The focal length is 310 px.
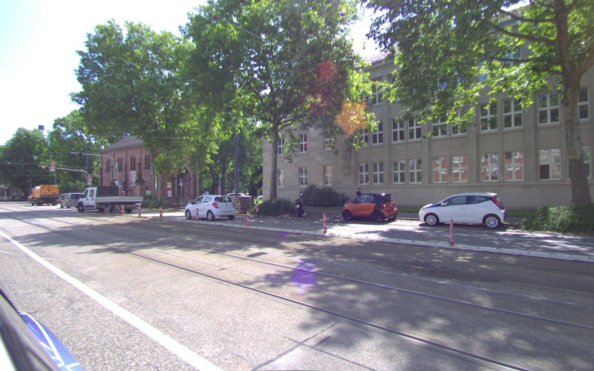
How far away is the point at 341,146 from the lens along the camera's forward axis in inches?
1161

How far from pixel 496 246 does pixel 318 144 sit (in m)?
24.2

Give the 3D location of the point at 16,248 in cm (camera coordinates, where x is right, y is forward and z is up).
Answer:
(-792, 888, -179)

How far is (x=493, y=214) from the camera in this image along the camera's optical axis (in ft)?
41.5

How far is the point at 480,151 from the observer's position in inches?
870

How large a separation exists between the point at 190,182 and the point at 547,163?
4839 centimetres

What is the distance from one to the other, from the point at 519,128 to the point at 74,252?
81.8 ft

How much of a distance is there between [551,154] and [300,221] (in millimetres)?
16604

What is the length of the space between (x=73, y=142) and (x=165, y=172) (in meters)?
43.6

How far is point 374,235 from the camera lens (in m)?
10.9

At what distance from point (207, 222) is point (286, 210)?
5.66 m

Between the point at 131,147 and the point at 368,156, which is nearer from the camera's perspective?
the point at 368,156

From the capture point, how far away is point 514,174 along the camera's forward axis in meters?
20.9

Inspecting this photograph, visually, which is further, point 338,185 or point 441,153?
point 338,185

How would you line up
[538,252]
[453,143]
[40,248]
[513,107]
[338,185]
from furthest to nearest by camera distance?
[338,185]
[453,143]
[513,107]
[40,248]
[538,252]

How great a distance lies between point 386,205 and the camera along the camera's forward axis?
1583 centimetres

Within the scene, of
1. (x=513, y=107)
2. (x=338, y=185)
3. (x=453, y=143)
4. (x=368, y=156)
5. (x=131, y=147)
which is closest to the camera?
(x=513, y=107)

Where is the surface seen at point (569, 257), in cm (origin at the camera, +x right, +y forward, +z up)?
(581, 647, -149)

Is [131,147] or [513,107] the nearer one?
[513,107]

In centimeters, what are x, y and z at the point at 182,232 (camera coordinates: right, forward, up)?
(-444, 1244, -189)

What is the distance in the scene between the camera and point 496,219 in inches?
494

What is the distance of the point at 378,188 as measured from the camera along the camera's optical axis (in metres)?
26.9

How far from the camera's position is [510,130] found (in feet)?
68.7
